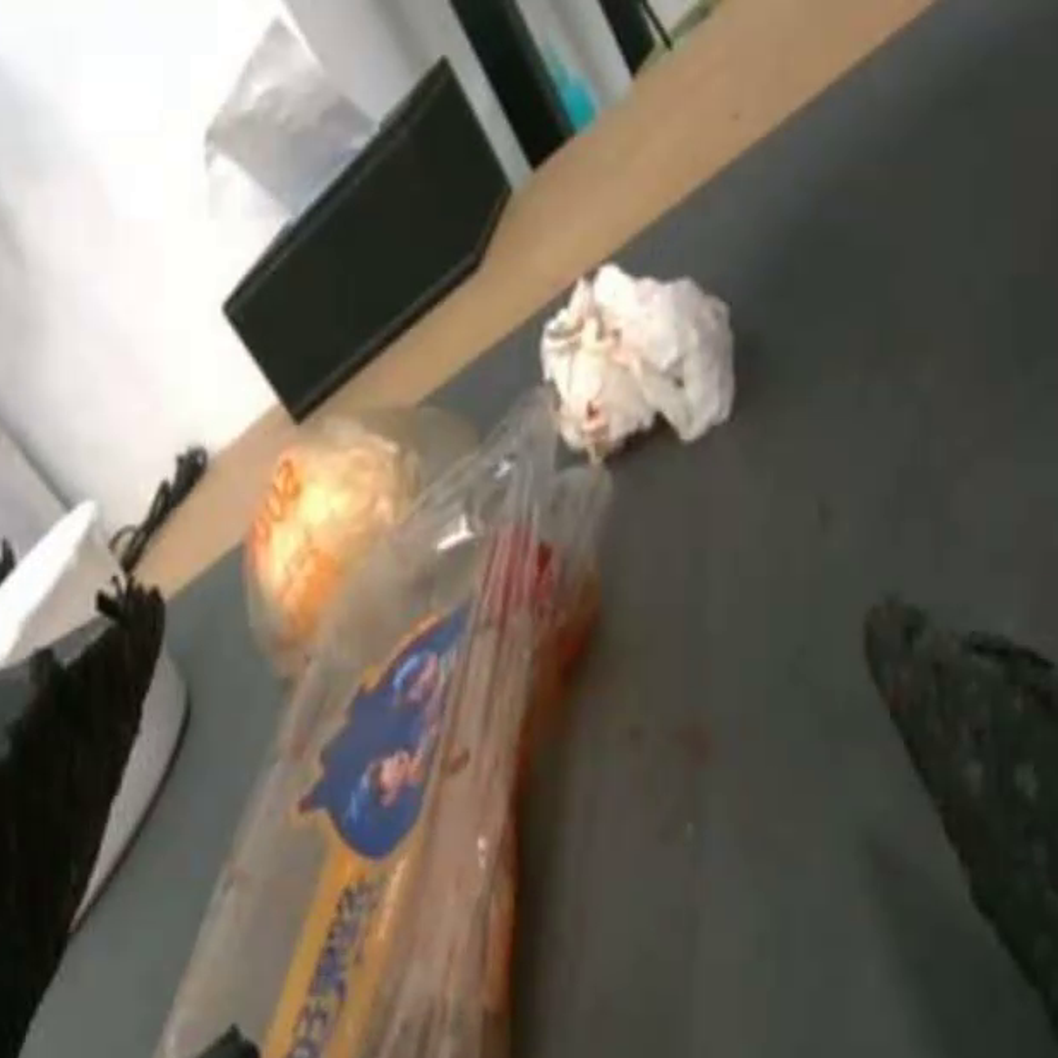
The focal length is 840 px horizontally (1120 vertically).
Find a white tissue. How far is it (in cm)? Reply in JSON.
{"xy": [640, 348], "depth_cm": 27.4}
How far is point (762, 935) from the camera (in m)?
0.152
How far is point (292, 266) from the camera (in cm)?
64.3
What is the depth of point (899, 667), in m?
0.112
